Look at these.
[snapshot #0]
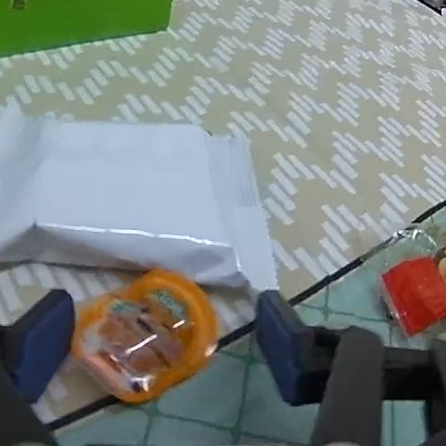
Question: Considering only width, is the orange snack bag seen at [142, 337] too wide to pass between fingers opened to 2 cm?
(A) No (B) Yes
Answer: B

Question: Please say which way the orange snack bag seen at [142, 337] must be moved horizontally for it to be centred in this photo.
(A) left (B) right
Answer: B

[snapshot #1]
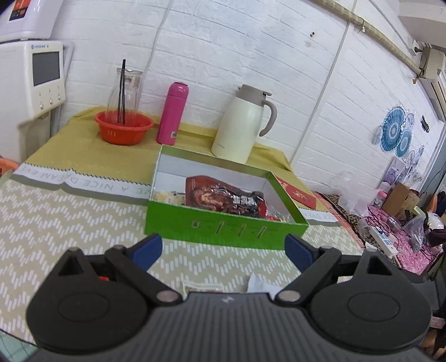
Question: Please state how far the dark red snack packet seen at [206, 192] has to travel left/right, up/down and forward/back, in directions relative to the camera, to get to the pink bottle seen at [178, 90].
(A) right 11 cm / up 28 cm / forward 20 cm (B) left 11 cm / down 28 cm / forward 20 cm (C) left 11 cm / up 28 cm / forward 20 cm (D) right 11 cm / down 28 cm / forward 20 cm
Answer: C

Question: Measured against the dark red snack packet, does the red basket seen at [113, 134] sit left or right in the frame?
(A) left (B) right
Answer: A

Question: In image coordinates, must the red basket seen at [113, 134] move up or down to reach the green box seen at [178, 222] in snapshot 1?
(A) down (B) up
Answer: A

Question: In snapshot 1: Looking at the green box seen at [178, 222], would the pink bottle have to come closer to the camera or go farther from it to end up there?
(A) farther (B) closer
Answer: B

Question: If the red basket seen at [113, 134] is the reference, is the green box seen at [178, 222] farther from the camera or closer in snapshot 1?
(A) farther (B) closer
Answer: B

